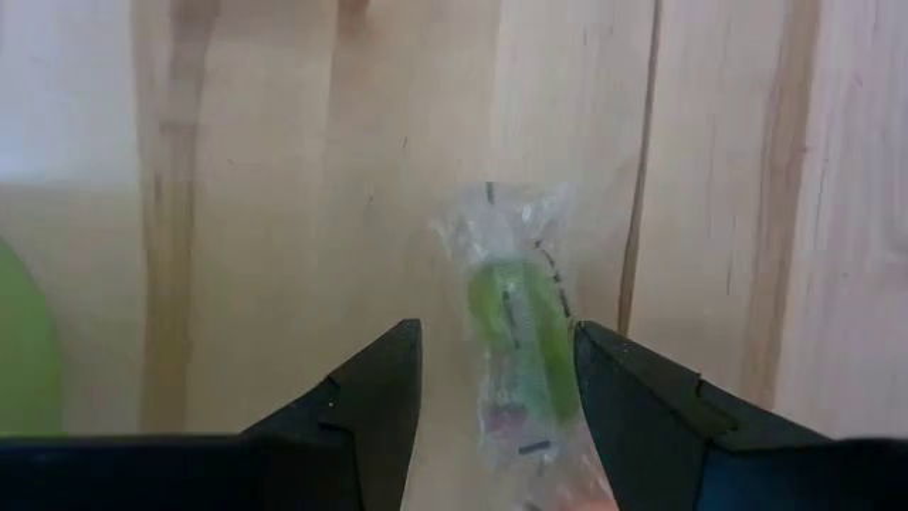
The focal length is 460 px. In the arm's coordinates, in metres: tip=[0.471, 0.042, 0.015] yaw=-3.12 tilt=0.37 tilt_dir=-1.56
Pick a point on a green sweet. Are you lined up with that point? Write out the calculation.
Green sweet: at (521, 321)
Where the gripper would land: (495, 332)
Offset right in the image ≈ 0.007 m
Offset up in the image ≈ 0.003 m
Image right, in the arm's axes = (cos(yaw), sin(yaw)) = (cos(-3.12), sin(-3.12)) = (-1.000, -0.022)
Image up, in the arm's axes = (-sin(yaw), cos(yaw)) = (0.022, -1.000)
Move = offset right × image right + offset up × image up = 0.007 × (-1.000, -0.022) + 0.003 × (0.022, -1.000) = (-0.007, -0.003) m
Goal = tip + move = (0.471, 0.042) + (-0.007, -0.003) = (0.464, 0.039) m
Distance to move = √((-0.007)² + (-0.003)²) = 0.008 m
Lined up (within 0.02 m)? 0.008 < 0.02, so yes
